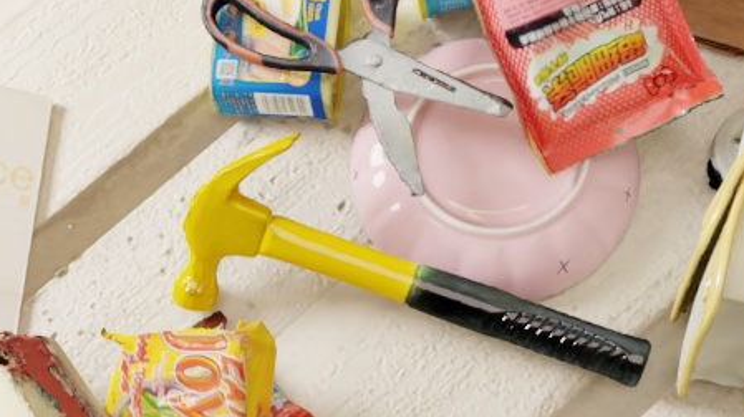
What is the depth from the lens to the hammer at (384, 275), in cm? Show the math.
Edge pixels: (182, 269), (650, 350)
True span across the view: about 29.6 cm
Span in the image = sqrt((650 - 182)^2 + (350 - 269)^2) = 475 px
Focal length: about 1520 px
Distance = focal length * true span / span in the image = 1520 * 29.6 / 475 = 94.7 cm
